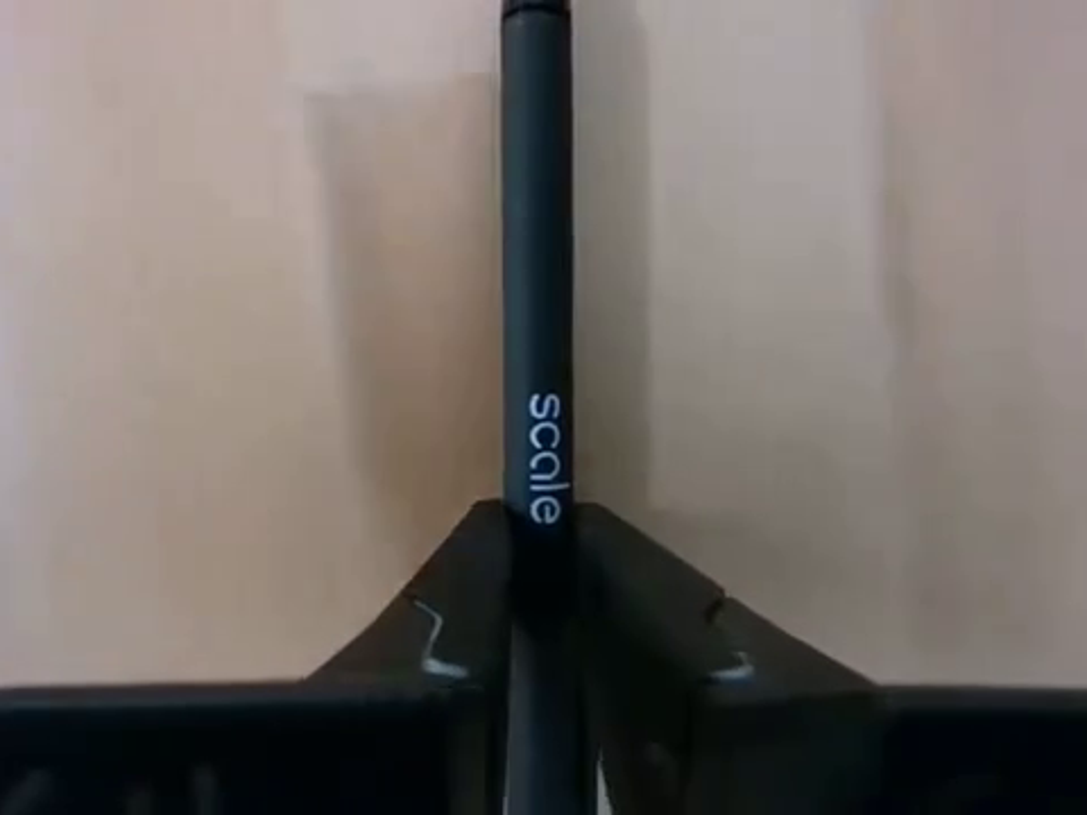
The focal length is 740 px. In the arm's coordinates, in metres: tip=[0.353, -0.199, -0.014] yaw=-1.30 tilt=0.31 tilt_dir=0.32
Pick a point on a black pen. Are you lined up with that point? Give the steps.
Black pen: at (537, 270)
Spot straight below the gripper: (557, 541)
Gap right in the image ≈ -0.003 m
Gap up in the image ≈ 0.038 m
Image right, in the arm's axes = (cos(yaw), sin(yaw)) = (cos(-1.30), sin(-1.30)) = (0.267, -0.964)
Image up, in the arm's axes = (-sin(yaw), cos(yaw)) = (0.964, 0.267)
Move = gap right × image right + gap up × image up = -0.003 × (0.267, -0.964) + 0.038 × (0.964, 0.267) = (0.036, 0.013) m
New position = tip + move = (0.353, -0.199) + (0.036, 0.013) = (0.389, -0.186) m
Length of the move = √(0.036² + 0.013²) = 0.038 m
Lined up (within 0.02 m)? 0.038 ≥ 0.02, so no
